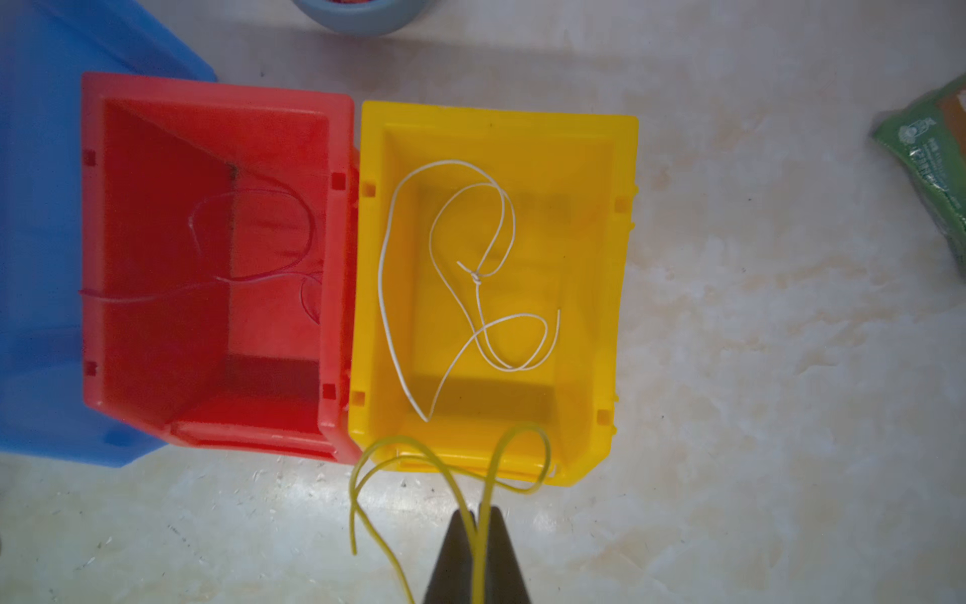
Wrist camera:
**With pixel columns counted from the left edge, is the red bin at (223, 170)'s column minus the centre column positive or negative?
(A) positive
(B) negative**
B

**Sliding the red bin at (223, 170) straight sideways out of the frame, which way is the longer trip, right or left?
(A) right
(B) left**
A

